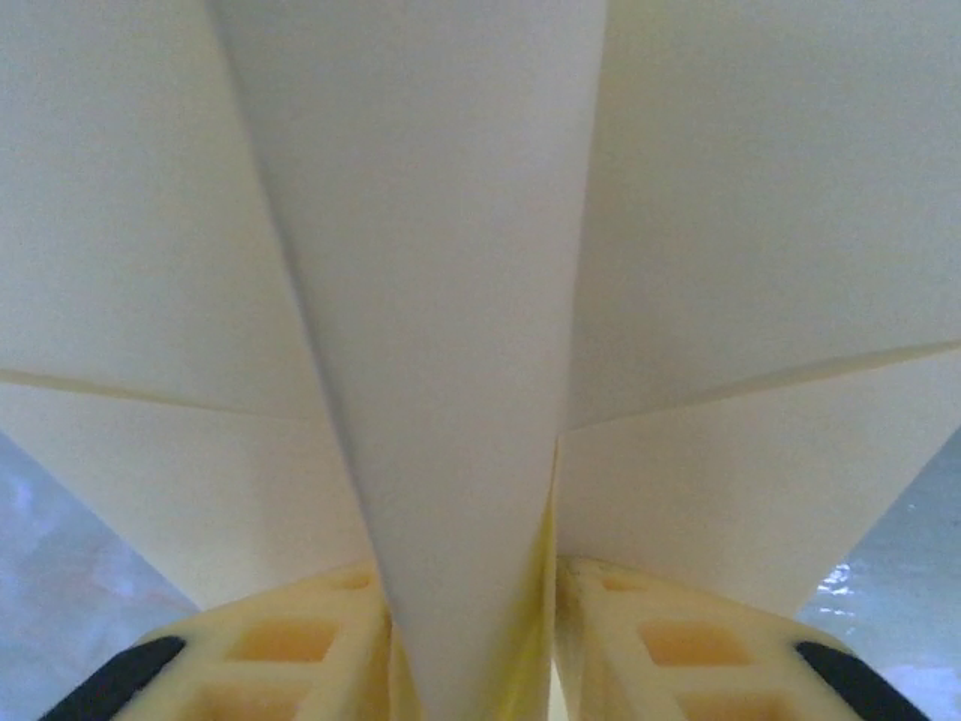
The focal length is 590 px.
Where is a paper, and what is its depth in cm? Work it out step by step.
Location: (736, 496)
Opposite edges: (561, 548), (919, 470)
Apparent size = √((919 - 561)² + (548 - 470)²) = 366 px
True size ≈ 5.0 cm
Distance from the camera = focal length · true size / apparent size = 590 · 5.0 / 366 = 8.1 cm
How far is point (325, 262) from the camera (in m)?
0.079
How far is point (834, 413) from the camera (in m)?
0.079
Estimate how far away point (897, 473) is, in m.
0.080
